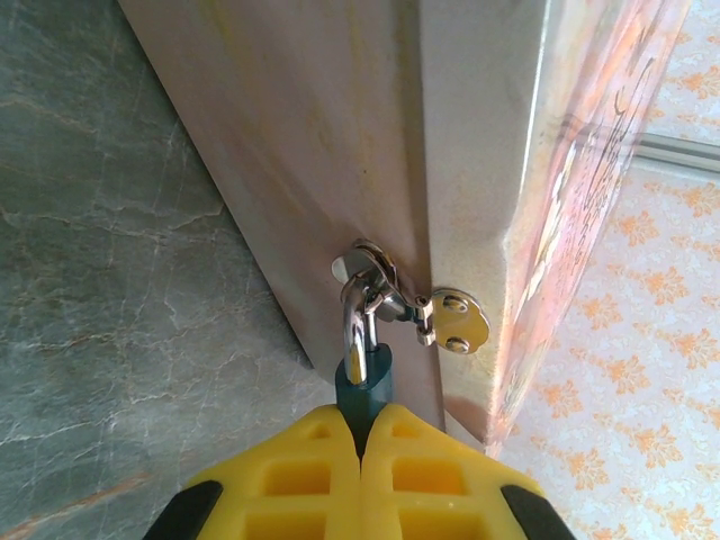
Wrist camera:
**Any idea how far the surface at (78, 168) is from the surface at (294, 88)?**
A string stretched from the surface at (78, 168) to the surface at (294, 88) would measure 5.7 centimeters.

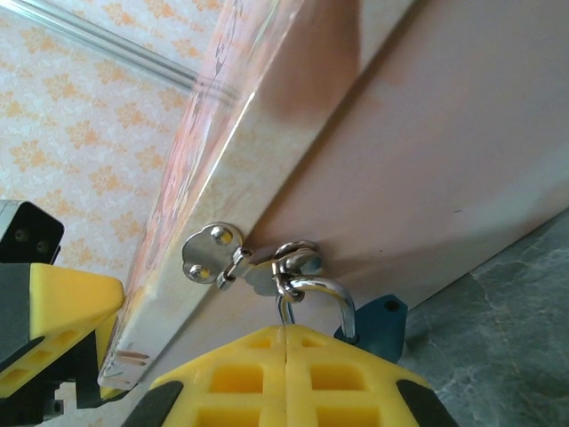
**Any idea how far the surface at (528, 223) is from the surface at (37, 21)?**
A string stretched from the surface at (528, 223) to the surface at (37, 21) would measure 83.3 centimeters.

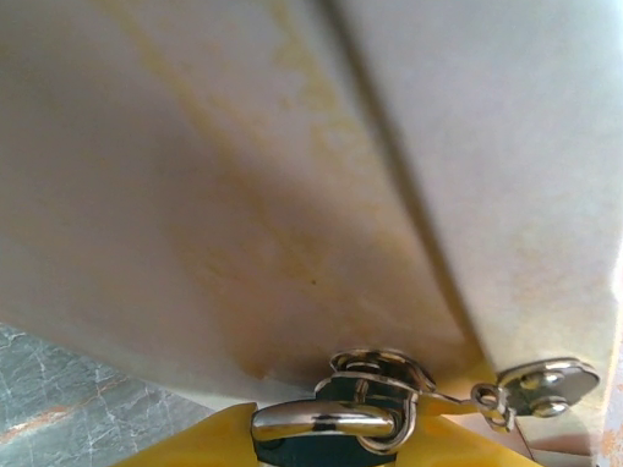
**Any idea how far the surface at (502, 395) is from the surface at (432, 308)?**
A string stretched from the surface at (502, 395) to the surface at (432, 308) would measure 2.6 centimeters.

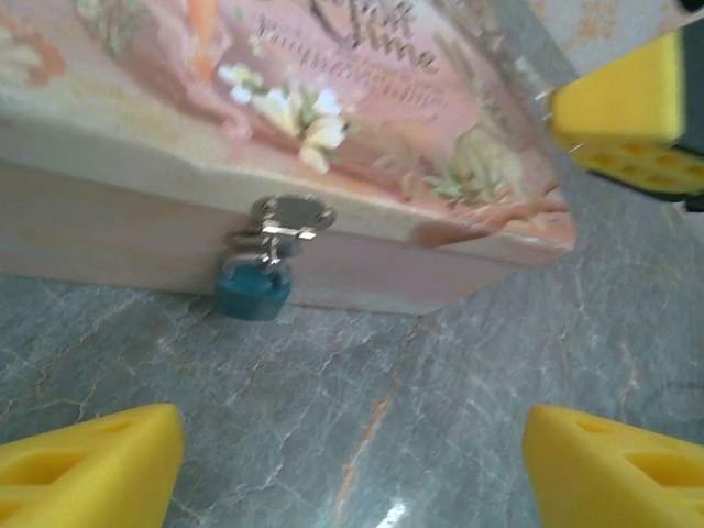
**Any idea how far the surface at (193, 239) is from the surface at (55, 184)?**
A string stretched from the surface at (193, 239) to the surface at (55, 184) would measure 3.8 centimeters.

